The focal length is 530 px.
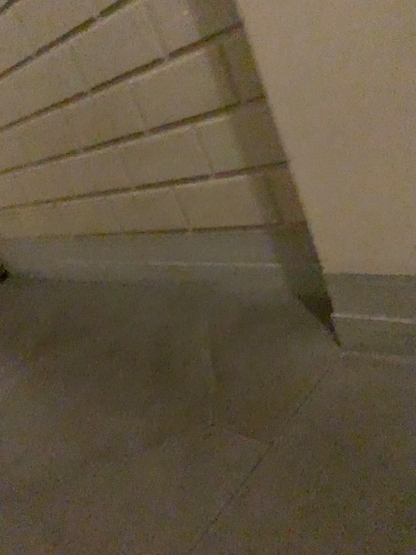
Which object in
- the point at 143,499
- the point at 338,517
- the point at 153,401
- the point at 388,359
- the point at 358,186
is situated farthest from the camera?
the point at 153,401

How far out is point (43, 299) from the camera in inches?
157

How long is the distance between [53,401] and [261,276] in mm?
1179

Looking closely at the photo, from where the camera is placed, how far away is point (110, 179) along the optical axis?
3.04 meters

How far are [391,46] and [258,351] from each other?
132 cm

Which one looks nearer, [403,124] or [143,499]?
[403,124]

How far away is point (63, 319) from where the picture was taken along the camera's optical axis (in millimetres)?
3486

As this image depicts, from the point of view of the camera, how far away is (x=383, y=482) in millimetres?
1462

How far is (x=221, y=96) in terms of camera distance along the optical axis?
2.21 metres

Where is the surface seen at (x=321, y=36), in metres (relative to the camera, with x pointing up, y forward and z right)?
(0.66, 1.45, 0.31)

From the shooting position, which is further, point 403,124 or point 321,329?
point 321,329

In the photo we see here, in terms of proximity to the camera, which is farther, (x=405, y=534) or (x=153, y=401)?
(x=153, y=401)

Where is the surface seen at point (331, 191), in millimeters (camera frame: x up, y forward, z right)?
(275, 1705, 394)

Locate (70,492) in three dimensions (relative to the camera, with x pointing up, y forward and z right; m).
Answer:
(-0.77, 1.92, -0.49)

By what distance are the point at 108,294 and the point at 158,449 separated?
176 centimetres

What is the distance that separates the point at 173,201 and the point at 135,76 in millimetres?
664

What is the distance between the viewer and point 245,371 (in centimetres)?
218

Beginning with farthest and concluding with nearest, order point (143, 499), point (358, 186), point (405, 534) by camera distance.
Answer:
point (143, 499) > point (358, 186) > point (405, 534)

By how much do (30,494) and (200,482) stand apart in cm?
71

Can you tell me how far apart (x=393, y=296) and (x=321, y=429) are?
495mm

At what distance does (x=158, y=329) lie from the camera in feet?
9.31

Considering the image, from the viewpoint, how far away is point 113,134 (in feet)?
9.22

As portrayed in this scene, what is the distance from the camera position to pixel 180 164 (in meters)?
2.61
